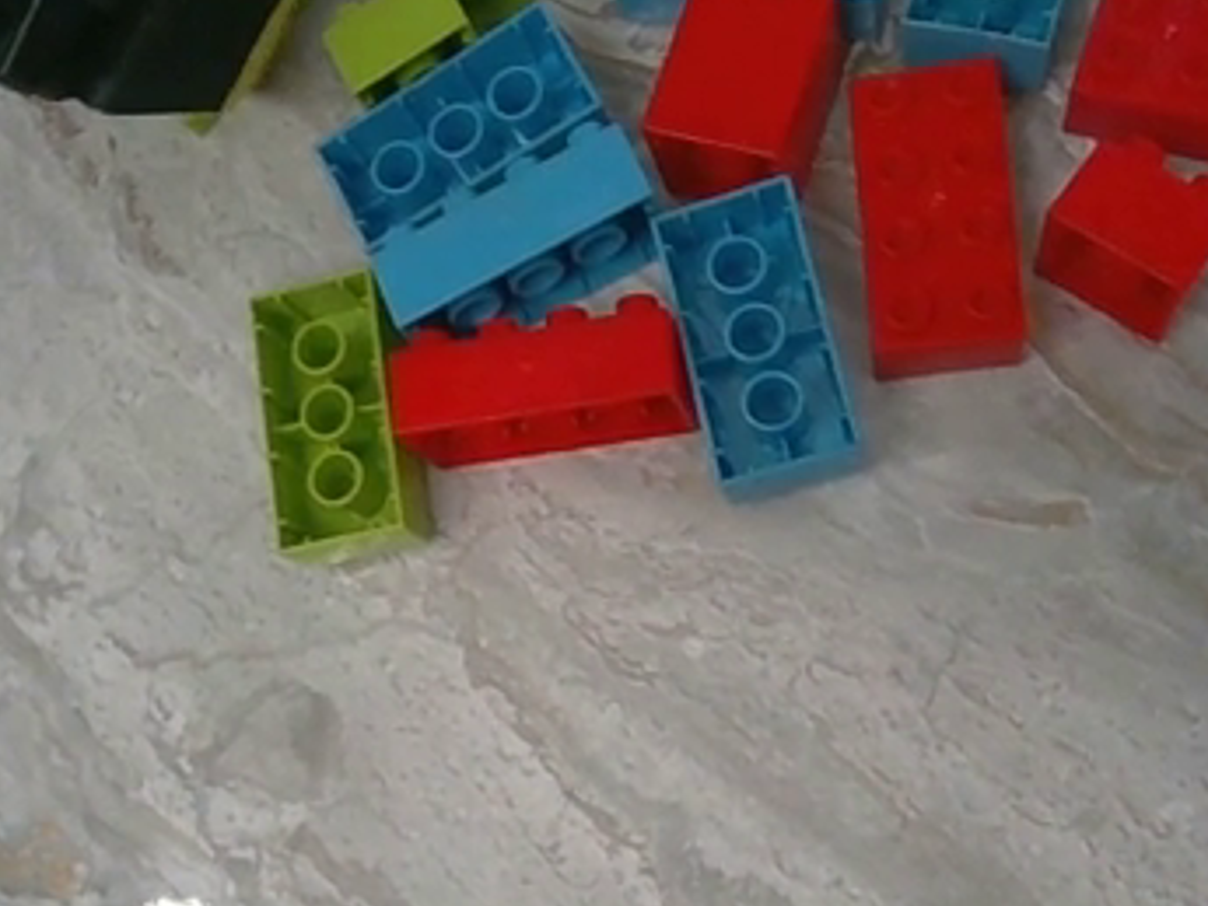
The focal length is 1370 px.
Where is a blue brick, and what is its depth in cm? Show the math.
Position in the image: (740, 271)
Endpoints: (718, 197), (798, 484)
Size in the image = sqrt((798 - 718)^2 + (484 - 197)^2) = 298 px
True size ≈ 6.7 cm
Depth = focal length * true size / size in the image = 1370 * 6.7 / 298 = 30.8 cm
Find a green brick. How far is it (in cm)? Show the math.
Position in the image: (344, 480)
Endpoints: (324, 284), (357, 555)
Size in the image = sqrt((357 - 324)^2 + (555 - 284)^2) = 273 px
True size ≈ 6.7 cm
Depth = focal length * true size / size in the image = 1370 * 6.7 / 273 = 33.6 cm
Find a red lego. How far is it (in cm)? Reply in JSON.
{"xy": [1199, 61], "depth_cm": 28.3}
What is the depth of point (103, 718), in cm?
34.5
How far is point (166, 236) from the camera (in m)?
0.357
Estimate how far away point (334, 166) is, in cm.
32.3
